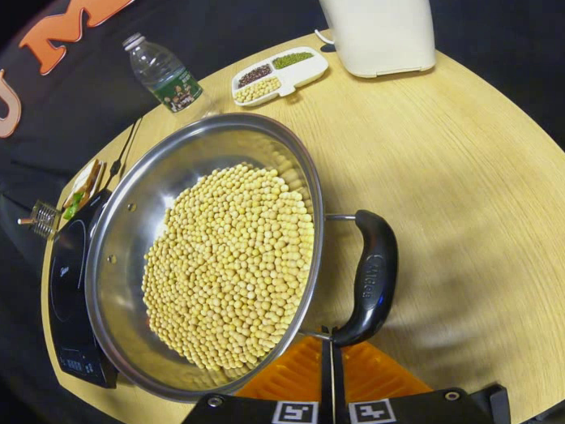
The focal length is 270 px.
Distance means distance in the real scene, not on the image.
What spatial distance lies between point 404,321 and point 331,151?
0.19 metres

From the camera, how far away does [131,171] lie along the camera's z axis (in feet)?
0.86

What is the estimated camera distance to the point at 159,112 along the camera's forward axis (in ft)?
1.75

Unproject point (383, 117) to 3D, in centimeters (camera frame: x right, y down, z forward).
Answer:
(10.4, -11.6, 24.3)

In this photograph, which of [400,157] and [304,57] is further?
[304,57]

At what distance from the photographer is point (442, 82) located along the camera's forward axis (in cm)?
23.8

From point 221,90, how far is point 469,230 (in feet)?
1.57

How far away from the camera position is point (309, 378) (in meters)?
0.09

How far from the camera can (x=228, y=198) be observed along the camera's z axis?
0.821ft

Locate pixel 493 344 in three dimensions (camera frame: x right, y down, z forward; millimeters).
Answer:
(135, 101, 107)

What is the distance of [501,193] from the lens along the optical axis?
154mm

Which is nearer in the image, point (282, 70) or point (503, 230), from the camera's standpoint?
point (503, 230)

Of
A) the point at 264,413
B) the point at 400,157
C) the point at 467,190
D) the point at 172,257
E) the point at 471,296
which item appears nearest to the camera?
the point at 264,413

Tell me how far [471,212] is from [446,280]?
0.06m

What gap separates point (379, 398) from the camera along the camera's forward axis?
0.07 metres

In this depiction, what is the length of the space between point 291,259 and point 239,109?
0.949ft

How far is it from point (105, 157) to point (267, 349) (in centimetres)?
67.0

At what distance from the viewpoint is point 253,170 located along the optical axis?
25.1cm

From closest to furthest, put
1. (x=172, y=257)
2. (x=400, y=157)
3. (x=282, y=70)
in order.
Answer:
(x=400, y=157) < (x=172, y=257) < (x=282, y=70)

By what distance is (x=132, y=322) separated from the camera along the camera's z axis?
221 mm

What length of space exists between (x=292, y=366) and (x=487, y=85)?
1.225 ft

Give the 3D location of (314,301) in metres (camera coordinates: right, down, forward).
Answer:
(0.023, 0.076, 0.181)

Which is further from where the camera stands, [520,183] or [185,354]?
[185,354]
